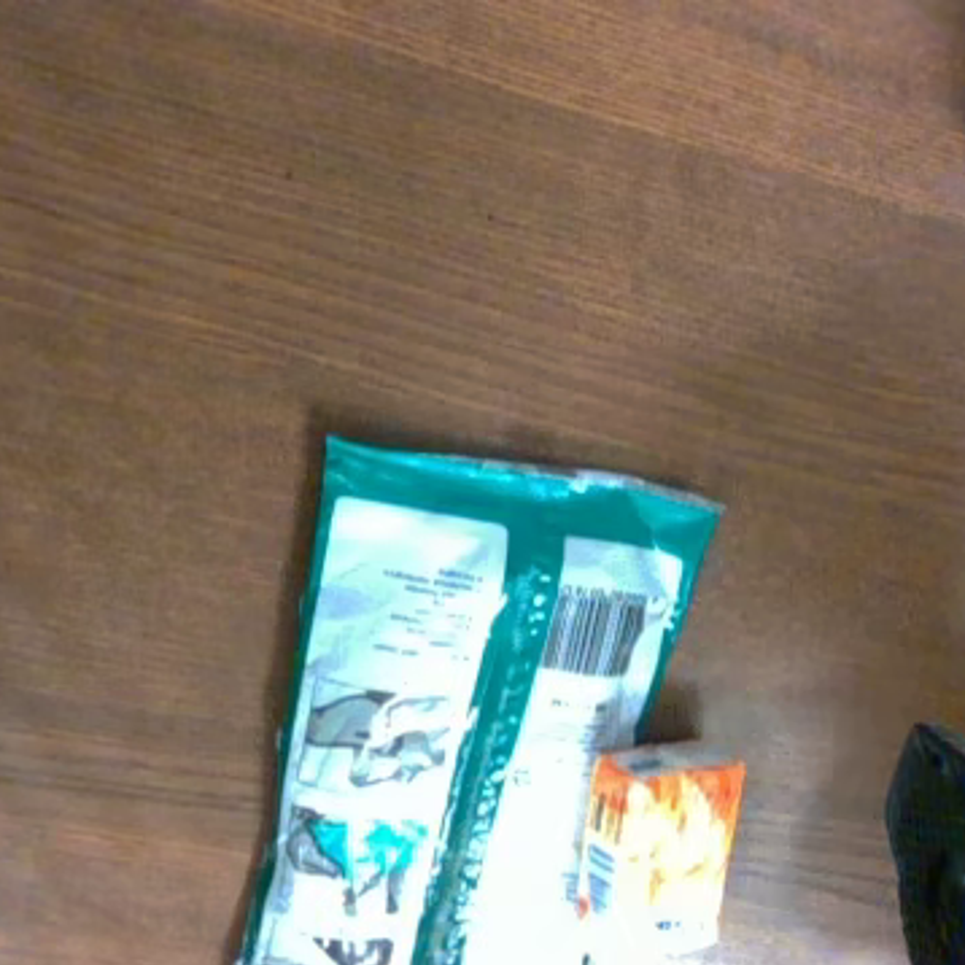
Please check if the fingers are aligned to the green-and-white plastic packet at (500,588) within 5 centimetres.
no

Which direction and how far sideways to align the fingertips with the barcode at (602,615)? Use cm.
right: 6.9 centimetres

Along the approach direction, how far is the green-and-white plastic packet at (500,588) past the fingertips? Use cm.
18.2 centimetres

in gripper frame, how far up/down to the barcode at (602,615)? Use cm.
down: 10.3 centimetres

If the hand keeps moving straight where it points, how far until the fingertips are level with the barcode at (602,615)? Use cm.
18.6 centimetres

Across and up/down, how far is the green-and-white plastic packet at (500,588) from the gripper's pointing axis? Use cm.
right: 3.2 centimetres / down: 8.9 centimetres

